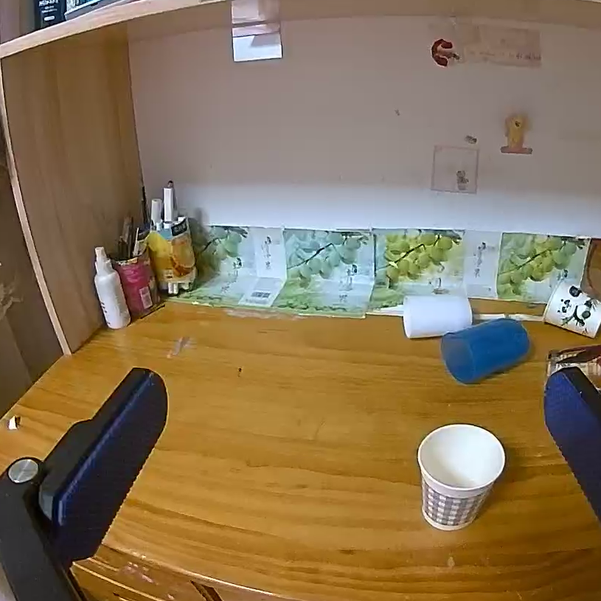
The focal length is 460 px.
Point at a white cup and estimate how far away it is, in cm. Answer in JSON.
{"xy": [436, 315], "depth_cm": 61.8}
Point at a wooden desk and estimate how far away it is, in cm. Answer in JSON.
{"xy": [277, 412], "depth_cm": 50.7}
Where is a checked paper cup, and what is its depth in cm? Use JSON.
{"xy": [457, 474], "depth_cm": 35.7}
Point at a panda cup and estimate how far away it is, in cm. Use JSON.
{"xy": [573, 307], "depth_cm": 60.1}
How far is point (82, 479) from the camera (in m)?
0.067
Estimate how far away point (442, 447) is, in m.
0.363
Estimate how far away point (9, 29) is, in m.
0.413
